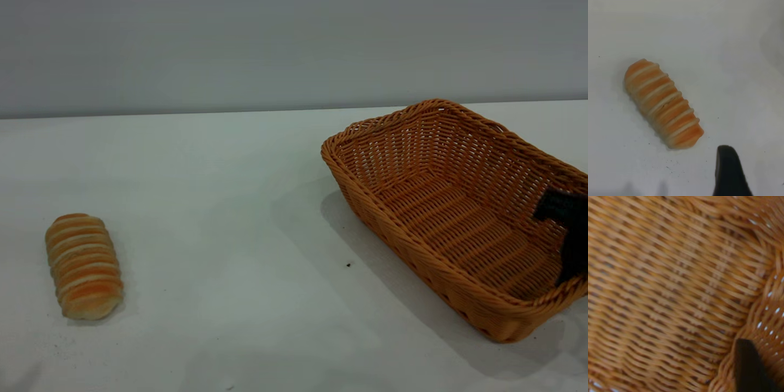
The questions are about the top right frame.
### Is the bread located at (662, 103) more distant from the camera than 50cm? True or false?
False.

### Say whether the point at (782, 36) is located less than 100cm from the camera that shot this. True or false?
True.

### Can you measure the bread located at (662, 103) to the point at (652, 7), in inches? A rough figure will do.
Approx. 6in.

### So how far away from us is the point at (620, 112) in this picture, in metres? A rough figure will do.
Approx. 0.33m.

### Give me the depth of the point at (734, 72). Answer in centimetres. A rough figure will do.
Approx. 39cm.

